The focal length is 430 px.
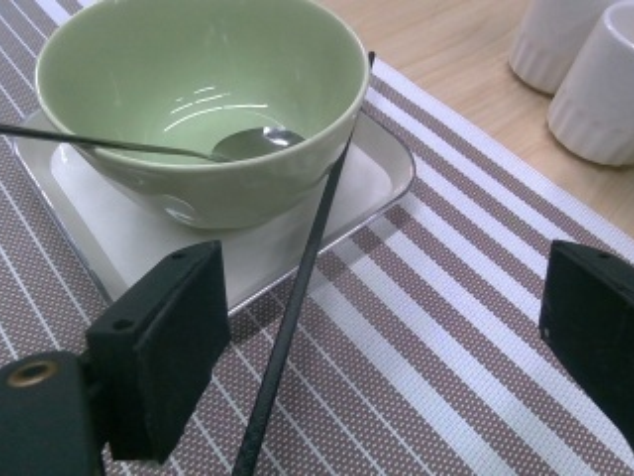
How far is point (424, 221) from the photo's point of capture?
0.213 m

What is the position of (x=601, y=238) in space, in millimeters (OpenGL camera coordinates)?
(147, -1, -212)

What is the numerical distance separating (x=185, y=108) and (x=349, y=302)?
0.127 meters

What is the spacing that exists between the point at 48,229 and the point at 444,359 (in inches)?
7.21

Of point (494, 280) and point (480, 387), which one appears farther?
point (494, 280)

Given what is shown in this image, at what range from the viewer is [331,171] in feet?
0.642

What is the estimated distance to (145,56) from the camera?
0.200 metres

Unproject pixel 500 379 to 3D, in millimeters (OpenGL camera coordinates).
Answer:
(74, -57, -169)

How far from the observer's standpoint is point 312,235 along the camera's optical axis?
0.580ft

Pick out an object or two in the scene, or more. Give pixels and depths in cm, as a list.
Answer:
- striped placemat [438,336]: 17.8 cm
- small white tray [373,179]: 22.5 cm
- green bowl [199,90]: 22.1 cm
- black chopstick [306,268]: 16.7 cm
- spoon [121,147]: 14.4 cm

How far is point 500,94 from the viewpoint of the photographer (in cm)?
27.7

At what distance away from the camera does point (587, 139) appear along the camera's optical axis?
0.232 metres

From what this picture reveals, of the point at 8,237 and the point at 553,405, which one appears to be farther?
the point at 8,237

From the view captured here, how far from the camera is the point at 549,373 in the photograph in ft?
0.560

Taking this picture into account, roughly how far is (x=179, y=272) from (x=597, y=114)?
0.772 feet

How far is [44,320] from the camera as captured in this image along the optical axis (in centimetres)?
17.5

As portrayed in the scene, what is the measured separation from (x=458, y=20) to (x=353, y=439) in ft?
1.028

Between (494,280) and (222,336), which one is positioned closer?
(222,336)
